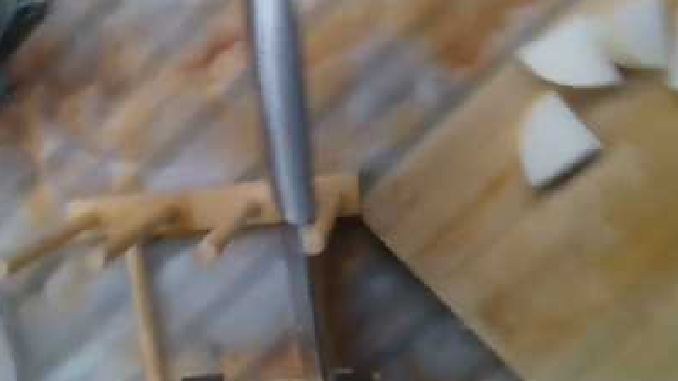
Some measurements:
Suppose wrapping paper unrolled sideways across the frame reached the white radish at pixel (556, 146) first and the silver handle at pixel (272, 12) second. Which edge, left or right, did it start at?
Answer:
Right
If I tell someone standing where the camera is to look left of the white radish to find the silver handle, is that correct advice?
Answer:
Yes
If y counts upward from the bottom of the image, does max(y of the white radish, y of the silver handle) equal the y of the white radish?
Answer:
No
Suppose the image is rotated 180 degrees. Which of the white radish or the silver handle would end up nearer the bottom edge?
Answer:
The silver handle
